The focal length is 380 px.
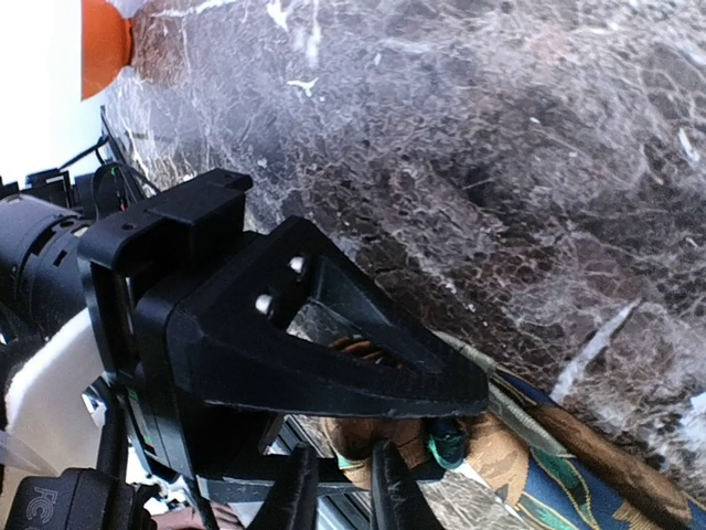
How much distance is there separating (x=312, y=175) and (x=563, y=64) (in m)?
0.096

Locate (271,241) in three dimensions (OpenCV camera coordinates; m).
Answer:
(-0.020, -0.007, 0.103)

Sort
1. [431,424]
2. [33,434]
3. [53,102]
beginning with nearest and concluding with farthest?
[33,434]
[431,424]
[53,102]

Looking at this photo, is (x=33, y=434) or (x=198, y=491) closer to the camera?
(x=33, y=434)

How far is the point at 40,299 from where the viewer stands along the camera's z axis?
0.096 metres

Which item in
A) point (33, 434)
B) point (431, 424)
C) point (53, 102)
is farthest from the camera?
point (53, 102)

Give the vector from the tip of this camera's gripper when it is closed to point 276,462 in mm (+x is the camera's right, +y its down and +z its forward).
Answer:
(-20, 7, 9)

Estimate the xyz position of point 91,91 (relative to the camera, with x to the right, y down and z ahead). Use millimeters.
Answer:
(-247, -171, 287)

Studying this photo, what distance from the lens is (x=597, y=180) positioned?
67mm

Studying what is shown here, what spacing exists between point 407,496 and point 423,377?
1.24 inches

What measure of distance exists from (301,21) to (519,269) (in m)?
0.112

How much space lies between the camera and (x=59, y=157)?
0.527m

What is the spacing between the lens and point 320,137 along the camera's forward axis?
0.425ft

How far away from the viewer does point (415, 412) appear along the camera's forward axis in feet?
0.281

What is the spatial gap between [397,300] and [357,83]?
7.1cm

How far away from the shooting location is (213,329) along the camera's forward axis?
7.0 cm

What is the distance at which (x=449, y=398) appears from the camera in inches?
3.43

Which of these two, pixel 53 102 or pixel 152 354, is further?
pixel 53 102

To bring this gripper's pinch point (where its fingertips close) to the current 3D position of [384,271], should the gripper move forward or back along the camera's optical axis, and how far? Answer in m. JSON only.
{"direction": "forward", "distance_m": 0.032}

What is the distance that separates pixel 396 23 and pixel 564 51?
48mm

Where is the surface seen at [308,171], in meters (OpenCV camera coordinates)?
(-0.013, -0.036, 0.140)

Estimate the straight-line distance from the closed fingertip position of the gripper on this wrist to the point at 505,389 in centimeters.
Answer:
4.9

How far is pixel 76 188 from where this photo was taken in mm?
360

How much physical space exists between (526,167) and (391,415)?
0.218 feet

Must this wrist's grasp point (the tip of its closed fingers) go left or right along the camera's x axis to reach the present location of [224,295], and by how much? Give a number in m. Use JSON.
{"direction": "left", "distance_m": 0.026}

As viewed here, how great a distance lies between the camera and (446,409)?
8.7cm
